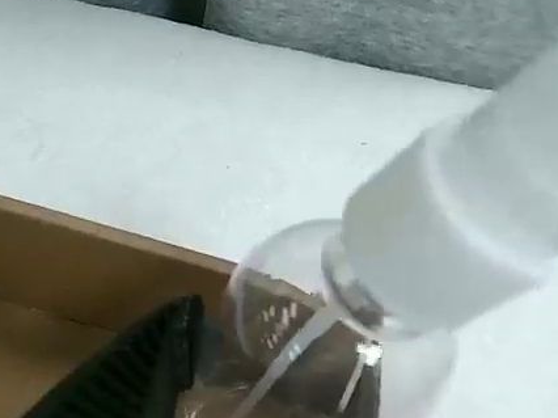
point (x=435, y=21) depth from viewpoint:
11.6 inches
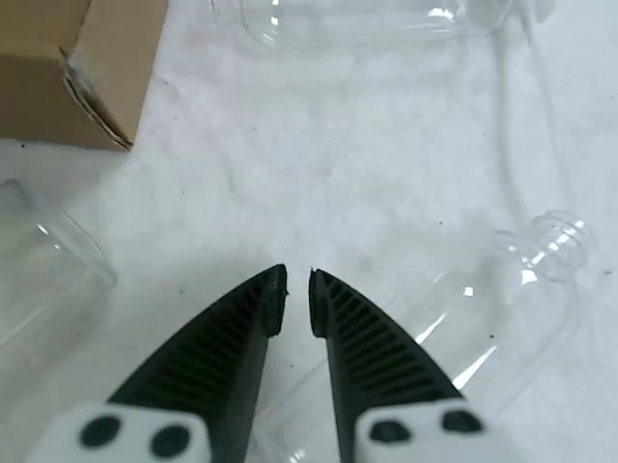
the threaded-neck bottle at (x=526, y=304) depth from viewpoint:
7.1 inches
